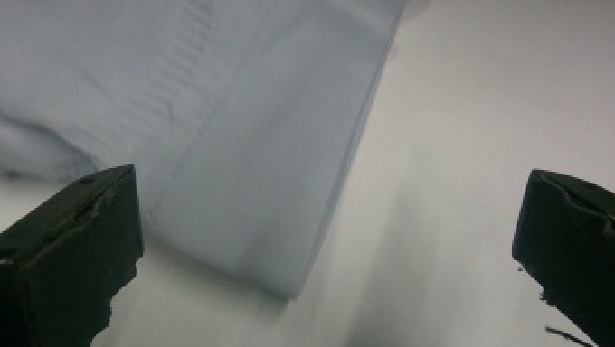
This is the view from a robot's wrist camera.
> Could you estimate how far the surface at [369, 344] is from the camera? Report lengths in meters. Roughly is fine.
The camera is 0.14 m from the surface at [369, 344].
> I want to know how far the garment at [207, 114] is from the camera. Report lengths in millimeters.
Close to 156 mm.
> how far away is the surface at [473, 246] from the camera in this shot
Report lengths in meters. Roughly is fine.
About 0.15 m.
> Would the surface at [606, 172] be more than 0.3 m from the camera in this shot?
No.
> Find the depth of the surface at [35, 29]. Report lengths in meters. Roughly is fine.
Close to 0.16 m.
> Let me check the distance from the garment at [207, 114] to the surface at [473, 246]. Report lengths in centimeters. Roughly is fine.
Estimated: 12 cm.
